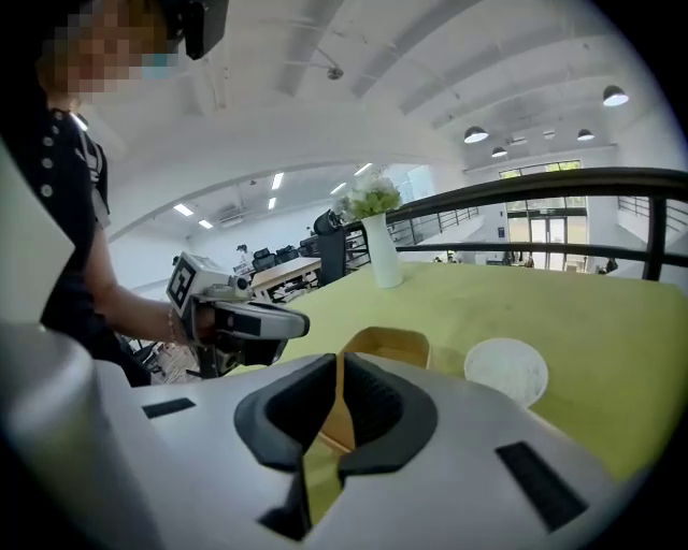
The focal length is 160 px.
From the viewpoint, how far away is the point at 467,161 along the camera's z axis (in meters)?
3.879

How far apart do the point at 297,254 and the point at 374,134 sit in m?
3.142

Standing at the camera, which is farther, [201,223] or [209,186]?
[201,223]

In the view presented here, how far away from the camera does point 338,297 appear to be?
0.579 m

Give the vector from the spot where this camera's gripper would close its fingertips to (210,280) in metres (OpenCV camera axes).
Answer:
(-0.154, -0.041, 0.060)

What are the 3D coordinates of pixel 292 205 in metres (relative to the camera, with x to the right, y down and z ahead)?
(-1.457, -1.935, 4.507)

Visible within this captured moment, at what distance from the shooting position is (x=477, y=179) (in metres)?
3.918

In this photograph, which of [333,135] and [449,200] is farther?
[333,135]

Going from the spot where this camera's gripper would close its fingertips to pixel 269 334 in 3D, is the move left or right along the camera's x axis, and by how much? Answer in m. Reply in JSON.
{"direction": "left", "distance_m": 0.067}

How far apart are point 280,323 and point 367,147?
385.7cm

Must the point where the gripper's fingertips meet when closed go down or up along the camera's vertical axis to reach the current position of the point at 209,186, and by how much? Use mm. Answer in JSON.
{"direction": "up", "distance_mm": 1191}

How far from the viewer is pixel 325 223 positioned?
1.208 m

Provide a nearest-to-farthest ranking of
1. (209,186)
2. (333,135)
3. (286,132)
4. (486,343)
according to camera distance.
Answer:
(486,343) < (209,186) < (286,132) < (333,135)

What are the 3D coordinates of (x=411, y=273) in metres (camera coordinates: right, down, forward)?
(0.254, 0.009, 0.570)

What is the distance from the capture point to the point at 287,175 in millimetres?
3744

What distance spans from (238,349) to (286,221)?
4821 millimetres

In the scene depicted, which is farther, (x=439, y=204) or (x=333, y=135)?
(x=333, y=135)

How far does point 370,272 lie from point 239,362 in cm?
62.7

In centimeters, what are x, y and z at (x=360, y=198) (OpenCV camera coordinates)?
(5.0, -19.8, 41.8)

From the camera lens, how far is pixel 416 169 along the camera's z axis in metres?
4.319

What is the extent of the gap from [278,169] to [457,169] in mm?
5471

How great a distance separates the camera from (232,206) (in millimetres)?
3752

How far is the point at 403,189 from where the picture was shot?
4.876m

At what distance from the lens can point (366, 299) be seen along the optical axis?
49.6 cm

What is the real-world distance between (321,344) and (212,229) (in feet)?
16.278

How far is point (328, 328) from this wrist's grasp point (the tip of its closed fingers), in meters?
0.316

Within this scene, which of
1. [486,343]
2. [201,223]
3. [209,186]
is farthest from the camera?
[201,223]
